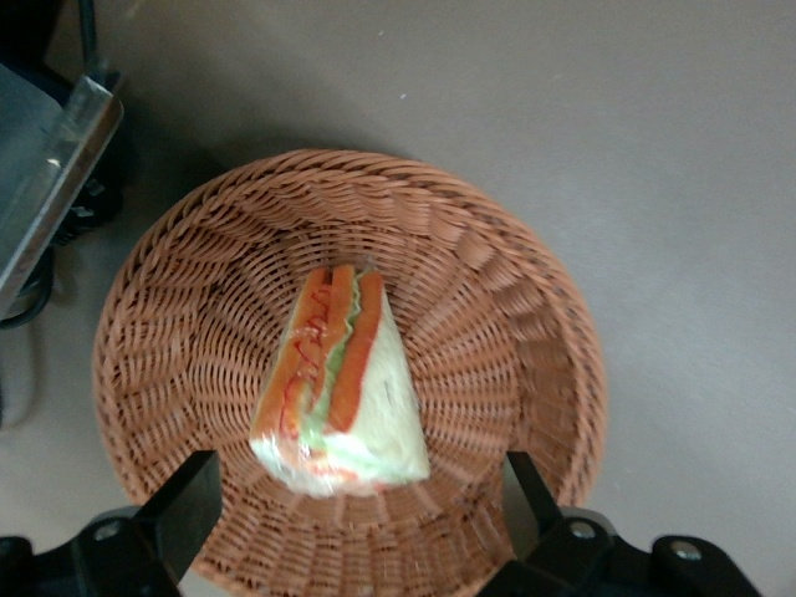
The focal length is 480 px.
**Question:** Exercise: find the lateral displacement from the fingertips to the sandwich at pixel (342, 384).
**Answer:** left: 13 mm

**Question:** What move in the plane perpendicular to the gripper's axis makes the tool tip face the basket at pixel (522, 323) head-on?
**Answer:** right: 85 mm, up: 21 mm

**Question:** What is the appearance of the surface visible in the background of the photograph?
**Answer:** A plain, smooth grey surface

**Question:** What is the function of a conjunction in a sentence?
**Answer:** A conjunction joins words, phrases, or clauses together.

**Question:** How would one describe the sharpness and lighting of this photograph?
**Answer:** The photograph is slightly soft and grainy, with dim, somewhat uneven lighting.

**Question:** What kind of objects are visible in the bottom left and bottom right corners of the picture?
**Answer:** Black gripper fingers

